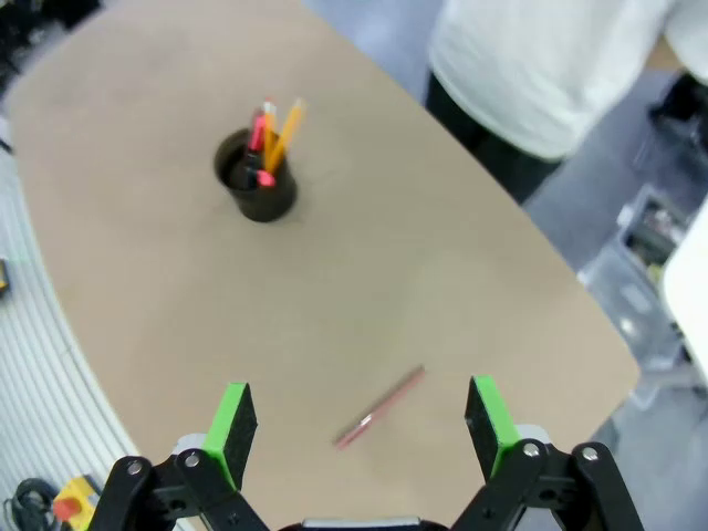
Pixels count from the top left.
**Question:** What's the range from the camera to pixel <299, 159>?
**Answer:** 20.7 in.

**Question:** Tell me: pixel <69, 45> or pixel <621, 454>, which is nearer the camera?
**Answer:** Pixel <69, 45>.

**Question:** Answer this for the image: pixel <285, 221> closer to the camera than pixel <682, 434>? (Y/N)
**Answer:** Y.

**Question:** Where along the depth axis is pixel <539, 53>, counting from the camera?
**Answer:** 18.7 in.

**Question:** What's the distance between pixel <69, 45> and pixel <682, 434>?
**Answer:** 97.8 in.

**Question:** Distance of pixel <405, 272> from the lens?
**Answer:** 19.2 in.

